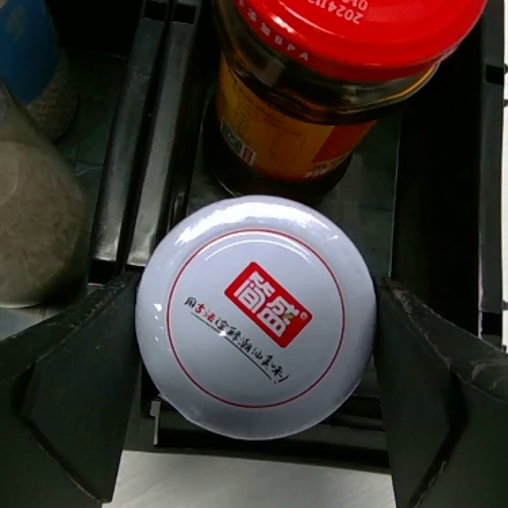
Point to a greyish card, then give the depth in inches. greyish card not visible
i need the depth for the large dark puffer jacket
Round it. not in view
Locate the blue-labelled jar and estimate the distance from the camera (inches). (19, 20), 6 inches
Am I right that the red logo is wider than 0.97 inches? no
